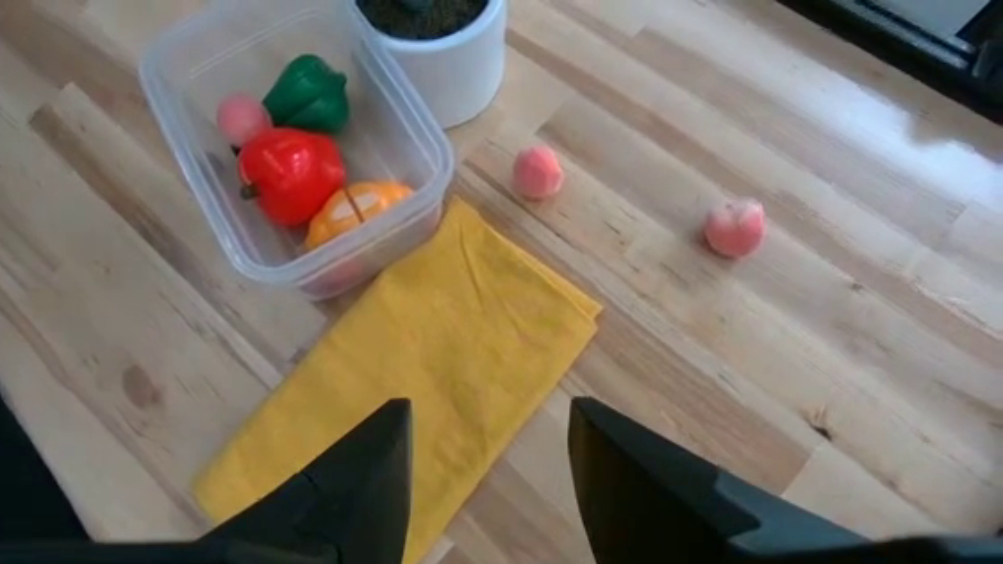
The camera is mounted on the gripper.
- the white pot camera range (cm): 33.2
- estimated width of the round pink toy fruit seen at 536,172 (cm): 3.0
